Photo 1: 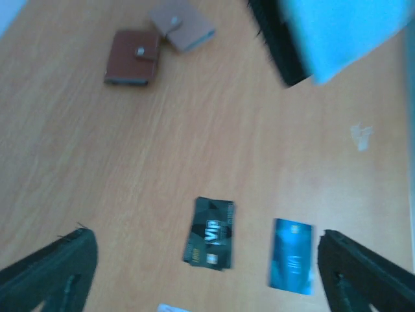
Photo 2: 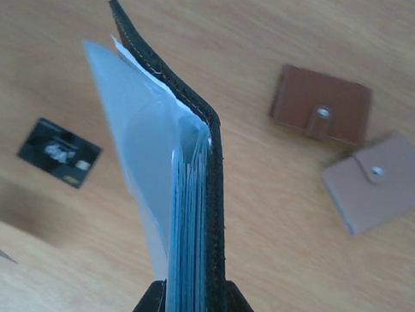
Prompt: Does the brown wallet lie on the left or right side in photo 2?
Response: right

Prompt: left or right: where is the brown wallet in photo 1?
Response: left

